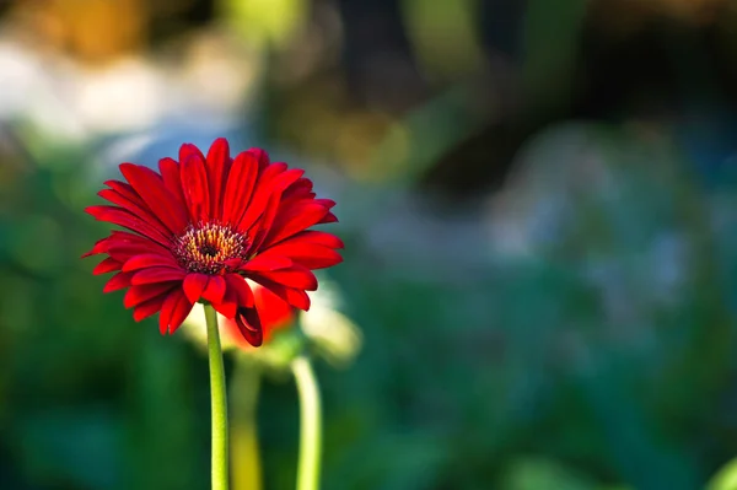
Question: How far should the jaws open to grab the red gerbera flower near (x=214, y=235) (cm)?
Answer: 8.6cm.

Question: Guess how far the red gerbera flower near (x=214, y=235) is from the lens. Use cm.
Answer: 50.8cm.

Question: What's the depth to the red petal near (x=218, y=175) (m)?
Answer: 0.509m.

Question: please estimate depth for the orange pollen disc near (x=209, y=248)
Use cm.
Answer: 50.5cm.

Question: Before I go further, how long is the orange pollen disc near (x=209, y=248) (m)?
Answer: 0.026m.

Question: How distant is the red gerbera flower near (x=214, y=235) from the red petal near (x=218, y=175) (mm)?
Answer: 21mm.

